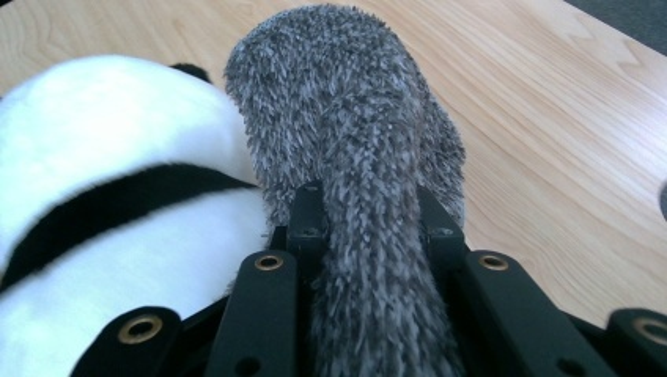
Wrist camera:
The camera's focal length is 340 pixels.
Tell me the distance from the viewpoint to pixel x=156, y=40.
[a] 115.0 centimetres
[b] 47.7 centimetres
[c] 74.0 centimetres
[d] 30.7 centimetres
d
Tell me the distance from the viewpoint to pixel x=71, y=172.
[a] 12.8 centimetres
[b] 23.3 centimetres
a
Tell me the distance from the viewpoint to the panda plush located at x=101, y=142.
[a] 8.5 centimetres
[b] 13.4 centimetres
b
